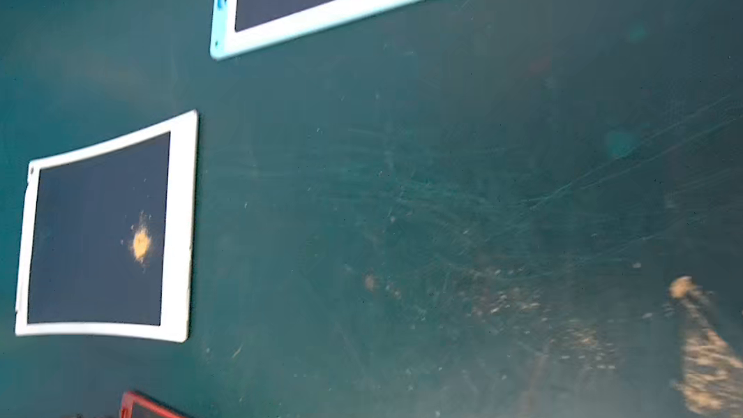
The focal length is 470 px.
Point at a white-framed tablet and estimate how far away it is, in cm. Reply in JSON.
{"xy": [108, 204], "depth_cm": 40.0}
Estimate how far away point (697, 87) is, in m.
0.197
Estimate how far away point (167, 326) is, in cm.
34.5
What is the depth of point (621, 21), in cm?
21.4
